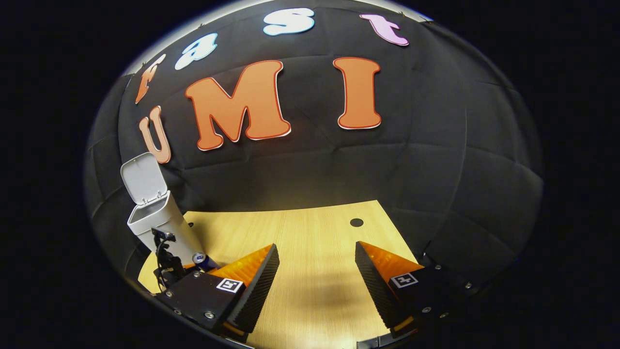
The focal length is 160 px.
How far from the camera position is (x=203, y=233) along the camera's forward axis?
0.624 m

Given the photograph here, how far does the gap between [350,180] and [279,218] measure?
0.378 meters

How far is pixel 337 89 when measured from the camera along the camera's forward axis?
48.3cm

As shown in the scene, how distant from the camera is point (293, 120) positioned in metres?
0.551

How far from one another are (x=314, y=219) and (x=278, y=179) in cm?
25.4

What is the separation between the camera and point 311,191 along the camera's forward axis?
2.397ft

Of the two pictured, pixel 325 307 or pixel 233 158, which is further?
pixel 233 158

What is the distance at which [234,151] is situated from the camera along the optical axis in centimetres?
60.6

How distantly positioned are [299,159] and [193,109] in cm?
56.0

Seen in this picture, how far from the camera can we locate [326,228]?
2.020 ft

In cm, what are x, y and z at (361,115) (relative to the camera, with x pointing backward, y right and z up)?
(-53.1, 21.3, 32.6)

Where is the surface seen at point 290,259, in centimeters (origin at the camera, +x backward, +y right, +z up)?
(-47.9, -5.1, -25.9)

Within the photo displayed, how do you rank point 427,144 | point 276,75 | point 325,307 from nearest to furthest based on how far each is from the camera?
point 325,307 → point 276,75 → point 427,144

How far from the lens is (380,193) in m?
0.740

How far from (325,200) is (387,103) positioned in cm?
56.9

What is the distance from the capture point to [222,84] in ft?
1.434

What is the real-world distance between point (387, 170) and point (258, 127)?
593 millimetres

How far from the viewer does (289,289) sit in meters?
0.364

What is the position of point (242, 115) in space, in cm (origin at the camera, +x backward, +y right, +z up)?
(-51.7, -24.5, 32.4)

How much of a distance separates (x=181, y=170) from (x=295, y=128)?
62.9 cm

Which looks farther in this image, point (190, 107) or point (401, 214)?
point (401, 214)

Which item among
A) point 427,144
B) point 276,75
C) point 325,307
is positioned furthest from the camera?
point 427,144
